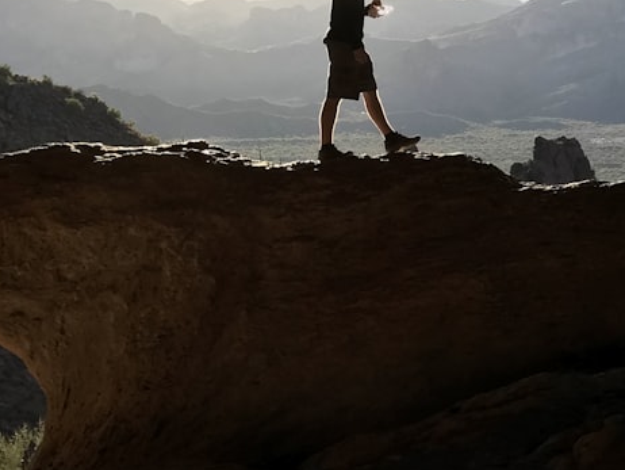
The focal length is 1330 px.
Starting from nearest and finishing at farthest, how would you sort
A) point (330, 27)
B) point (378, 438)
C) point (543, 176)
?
1. point (378, 438)
2. point (330, 27)
3. point (543, 176)

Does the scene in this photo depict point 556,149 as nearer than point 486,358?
No

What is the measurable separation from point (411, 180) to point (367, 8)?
68.7 inches

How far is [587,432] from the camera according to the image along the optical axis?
5.39 meters

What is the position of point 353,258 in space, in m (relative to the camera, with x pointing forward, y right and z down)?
(7.12, 0.22, 0.12)

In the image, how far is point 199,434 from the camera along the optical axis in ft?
20.8

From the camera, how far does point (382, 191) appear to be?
24.4 feet

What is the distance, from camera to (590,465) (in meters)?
5.18

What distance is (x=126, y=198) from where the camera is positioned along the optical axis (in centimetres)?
733

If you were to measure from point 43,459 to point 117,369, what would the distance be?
2.26ft

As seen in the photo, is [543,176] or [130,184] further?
[543,176]

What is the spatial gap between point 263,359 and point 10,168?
79.1 inches

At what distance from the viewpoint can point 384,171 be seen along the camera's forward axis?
7.58 meters

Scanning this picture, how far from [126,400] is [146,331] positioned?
41 cm

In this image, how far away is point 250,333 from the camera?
22.3 ft

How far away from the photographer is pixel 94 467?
628cm

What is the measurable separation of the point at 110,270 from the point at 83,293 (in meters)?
0.24

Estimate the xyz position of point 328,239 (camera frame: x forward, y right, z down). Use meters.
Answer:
(7.21, 0.08, 0.02)

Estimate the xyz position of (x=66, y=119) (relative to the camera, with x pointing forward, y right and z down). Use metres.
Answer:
(37.15, -6.94, -3.24)

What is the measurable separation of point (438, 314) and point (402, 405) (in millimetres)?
592

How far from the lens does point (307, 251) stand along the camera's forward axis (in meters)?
7.16

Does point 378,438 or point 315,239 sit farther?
point 315,239

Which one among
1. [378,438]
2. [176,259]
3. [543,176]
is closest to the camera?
[378,438]
